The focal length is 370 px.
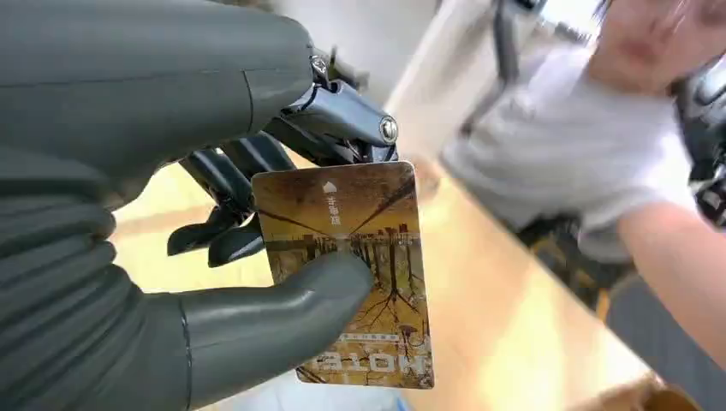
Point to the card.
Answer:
(394, 295)

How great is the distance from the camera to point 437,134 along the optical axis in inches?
19.14

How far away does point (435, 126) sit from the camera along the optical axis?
466mm
